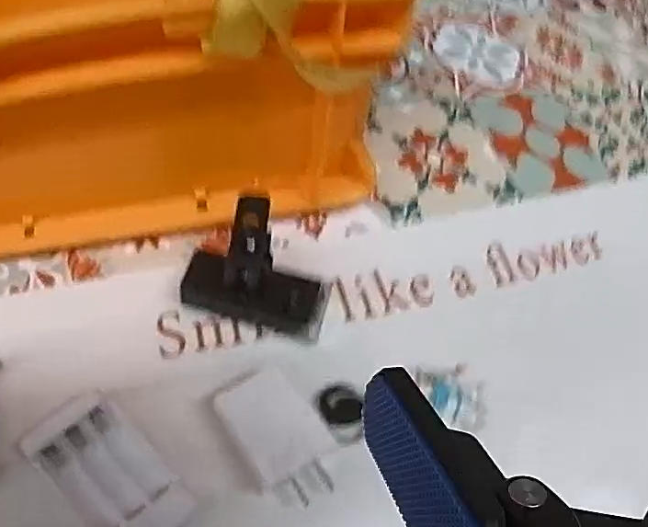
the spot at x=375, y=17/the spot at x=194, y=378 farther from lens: spot at x=194, y=378
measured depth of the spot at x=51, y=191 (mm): 262
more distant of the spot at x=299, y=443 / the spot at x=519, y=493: spot at x=299, y=443
